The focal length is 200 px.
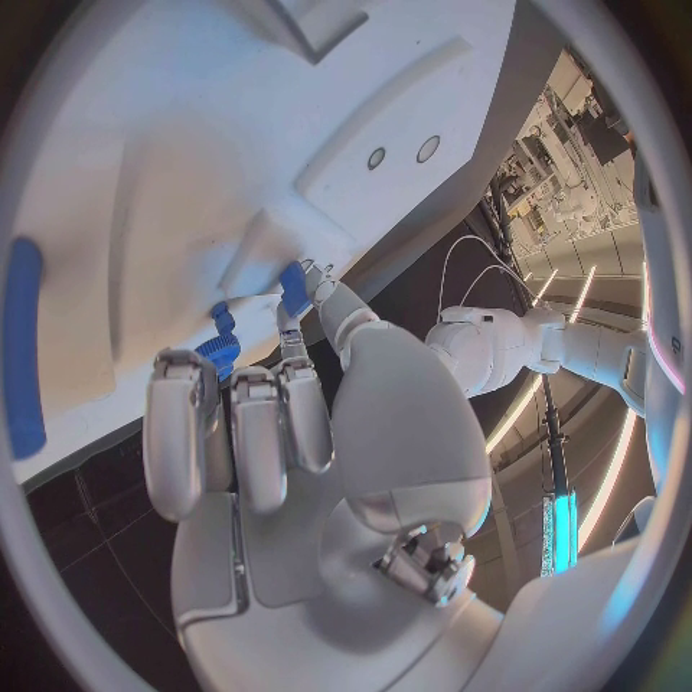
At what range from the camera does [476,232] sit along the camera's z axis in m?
0.514

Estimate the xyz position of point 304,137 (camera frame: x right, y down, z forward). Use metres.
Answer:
(-0.015, -0.069, 0.063)

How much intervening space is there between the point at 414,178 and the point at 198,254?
160mm

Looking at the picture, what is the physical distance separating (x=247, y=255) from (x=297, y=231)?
1.32 inches

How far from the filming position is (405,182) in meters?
0.131

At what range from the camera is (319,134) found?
6.5cm

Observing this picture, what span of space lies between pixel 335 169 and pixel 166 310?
10.7 cm

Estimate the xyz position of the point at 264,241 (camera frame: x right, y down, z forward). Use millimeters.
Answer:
(-41, -45, 96)

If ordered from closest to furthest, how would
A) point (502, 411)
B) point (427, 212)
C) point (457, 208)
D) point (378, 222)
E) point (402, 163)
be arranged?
point (402, 163), point (378, 222), point (427, 212), point (457, 208), point (502, 411)

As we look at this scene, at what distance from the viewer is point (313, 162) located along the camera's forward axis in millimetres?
76

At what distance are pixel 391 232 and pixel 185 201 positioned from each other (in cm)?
22.5

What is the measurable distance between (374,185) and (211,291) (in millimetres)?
117

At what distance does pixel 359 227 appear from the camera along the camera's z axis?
0.490 feet

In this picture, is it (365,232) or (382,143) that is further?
(365,232)

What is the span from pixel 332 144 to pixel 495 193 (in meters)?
0.677

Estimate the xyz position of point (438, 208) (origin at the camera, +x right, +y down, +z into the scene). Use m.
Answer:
(0.158, -0.175, 0.258)

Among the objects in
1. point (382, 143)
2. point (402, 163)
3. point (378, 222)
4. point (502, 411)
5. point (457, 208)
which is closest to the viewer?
point (382, 143)

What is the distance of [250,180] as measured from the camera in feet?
0.210

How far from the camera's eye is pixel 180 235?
0.059 m

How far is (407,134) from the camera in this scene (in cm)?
8.2

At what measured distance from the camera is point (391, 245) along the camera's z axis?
0.276 metres

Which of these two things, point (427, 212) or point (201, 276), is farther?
point (427, 212)

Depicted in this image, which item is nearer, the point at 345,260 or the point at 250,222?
the point at 250,222
